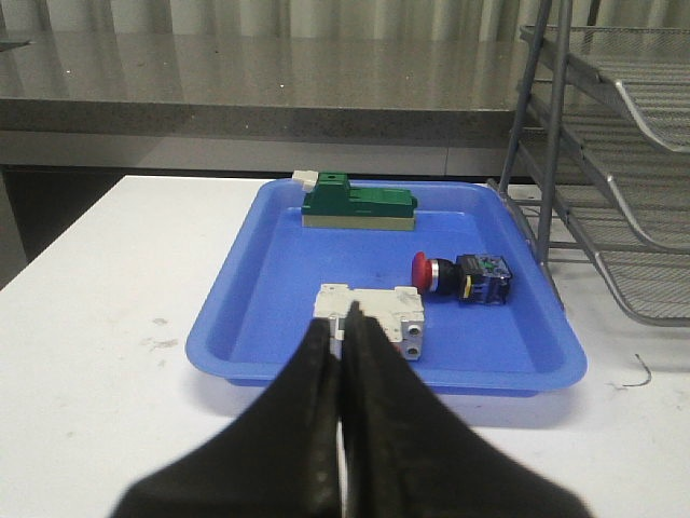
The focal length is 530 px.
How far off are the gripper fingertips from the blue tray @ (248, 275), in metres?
0.341 m.
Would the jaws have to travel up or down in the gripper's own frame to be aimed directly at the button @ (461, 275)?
Down.
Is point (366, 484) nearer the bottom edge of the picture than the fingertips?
Yes.
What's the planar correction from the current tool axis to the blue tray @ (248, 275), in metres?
Left: 0.077 m / down: 0.115 m.
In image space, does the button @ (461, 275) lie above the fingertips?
Yes.
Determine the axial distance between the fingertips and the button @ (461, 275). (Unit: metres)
0.292 m.
